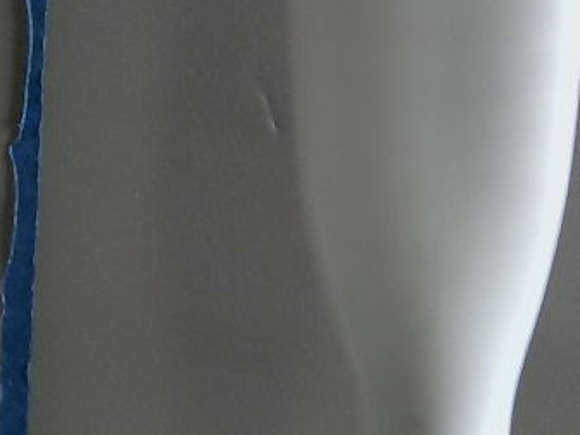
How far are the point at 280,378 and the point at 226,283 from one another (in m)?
0.042

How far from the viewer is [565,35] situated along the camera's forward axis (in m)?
0.144

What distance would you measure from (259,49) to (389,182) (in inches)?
5.56

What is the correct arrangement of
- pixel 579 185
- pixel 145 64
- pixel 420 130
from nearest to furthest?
pixel 420 130 → pixel 145 64 → pixel 579 185

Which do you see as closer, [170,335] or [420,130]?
[420,130]

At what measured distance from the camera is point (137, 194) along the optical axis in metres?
0.272

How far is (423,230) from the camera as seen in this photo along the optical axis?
12.8 centimetres

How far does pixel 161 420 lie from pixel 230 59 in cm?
13.3

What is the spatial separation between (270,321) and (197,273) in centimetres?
3.1

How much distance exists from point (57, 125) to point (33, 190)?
24 millimetres

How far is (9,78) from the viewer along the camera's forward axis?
0.847 ft

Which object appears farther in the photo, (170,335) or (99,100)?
(170,335)

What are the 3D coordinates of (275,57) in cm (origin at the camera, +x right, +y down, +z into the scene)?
(-0.5, -5.3, 26.0)

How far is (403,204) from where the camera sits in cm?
12.8

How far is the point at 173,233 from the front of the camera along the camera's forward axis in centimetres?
27.7

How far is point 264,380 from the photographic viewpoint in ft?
0.973

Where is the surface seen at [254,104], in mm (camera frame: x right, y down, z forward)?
(-12, -38, 265)

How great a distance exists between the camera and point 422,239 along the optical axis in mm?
128

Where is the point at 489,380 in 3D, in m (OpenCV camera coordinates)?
(0.032, 0.026, 0.128)

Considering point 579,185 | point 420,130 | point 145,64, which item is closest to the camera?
point 420,130

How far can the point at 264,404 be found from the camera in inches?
11.80

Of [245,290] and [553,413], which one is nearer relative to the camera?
[245,290]

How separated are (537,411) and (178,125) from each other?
0.173m
